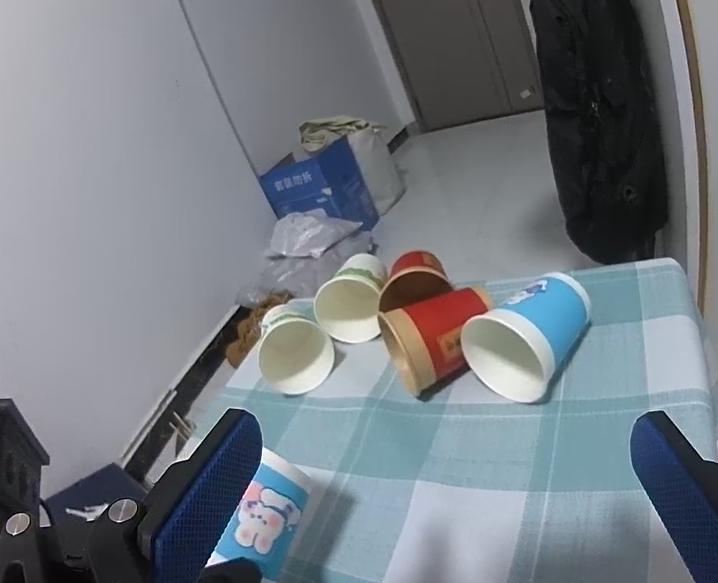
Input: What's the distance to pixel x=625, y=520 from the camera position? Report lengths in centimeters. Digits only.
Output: 17.9
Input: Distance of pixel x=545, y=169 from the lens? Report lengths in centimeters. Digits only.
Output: 157.3
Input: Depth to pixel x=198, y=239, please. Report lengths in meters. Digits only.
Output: 1.347
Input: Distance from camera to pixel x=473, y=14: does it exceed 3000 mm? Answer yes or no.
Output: No
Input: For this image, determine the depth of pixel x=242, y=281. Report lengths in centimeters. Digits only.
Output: 149.0
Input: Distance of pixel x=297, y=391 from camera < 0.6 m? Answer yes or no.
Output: Yes
